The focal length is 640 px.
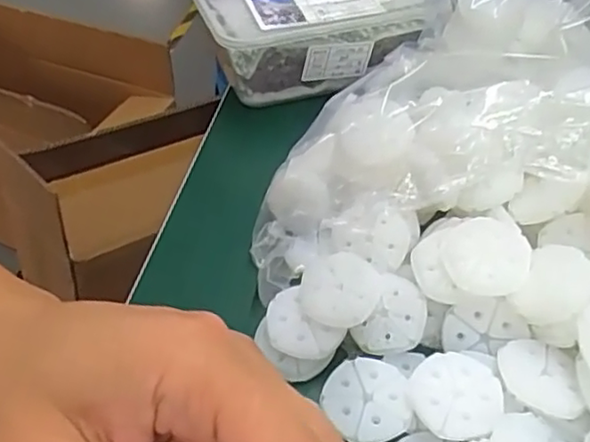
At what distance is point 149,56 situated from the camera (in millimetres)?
1173

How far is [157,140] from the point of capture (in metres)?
0.89

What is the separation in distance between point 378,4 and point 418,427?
0.30 metres

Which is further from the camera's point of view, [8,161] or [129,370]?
[8,161]

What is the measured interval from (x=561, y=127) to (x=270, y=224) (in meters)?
0.15

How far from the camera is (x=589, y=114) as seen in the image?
0.29 m

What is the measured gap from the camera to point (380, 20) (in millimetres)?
446

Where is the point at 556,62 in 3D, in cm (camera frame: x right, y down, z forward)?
(13.3, -8.1, 33.6)

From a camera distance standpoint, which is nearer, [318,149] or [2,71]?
[318,149]

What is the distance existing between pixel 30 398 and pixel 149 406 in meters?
0.03

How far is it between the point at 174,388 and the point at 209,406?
0.01 metres

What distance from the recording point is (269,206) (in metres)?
0.37

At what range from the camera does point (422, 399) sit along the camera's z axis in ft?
0.90

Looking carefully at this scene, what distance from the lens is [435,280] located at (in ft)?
1.00

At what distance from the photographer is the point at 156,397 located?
0.558 ft

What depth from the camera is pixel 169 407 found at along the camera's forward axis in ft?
0.56

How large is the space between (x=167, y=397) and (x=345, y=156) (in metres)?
0.21

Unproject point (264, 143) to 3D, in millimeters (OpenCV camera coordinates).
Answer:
(-23, -58, 482)

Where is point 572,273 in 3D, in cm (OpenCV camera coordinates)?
(12.0, 2.3, 28.9)

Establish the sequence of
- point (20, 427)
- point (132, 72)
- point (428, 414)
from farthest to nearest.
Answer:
point (132, 72), point (428, 414), point (20, 427)

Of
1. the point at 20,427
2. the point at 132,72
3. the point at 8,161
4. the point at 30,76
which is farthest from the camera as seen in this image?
the point at 30,76

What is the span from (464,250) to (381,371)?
0.219 ft

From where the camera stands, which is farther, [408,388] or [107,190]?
[107,190]
